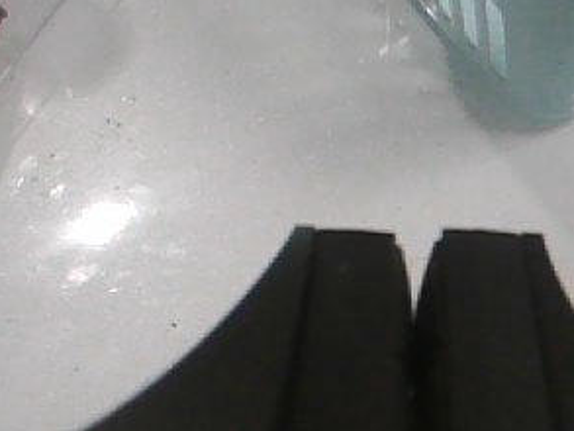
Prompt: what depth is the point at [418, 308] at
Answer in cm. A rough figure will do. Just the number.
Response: 11

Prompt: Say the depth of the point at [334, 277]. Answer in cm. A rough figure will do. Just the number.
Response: 10

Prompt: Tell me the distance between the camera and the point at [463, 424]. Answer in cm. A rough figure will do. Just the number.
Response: 8

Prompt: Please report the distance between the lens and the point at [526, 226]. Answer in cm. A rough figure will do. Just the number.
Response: 39

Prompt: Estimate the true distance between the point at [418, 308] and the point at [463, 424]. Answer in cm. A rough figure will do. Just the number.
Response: 3

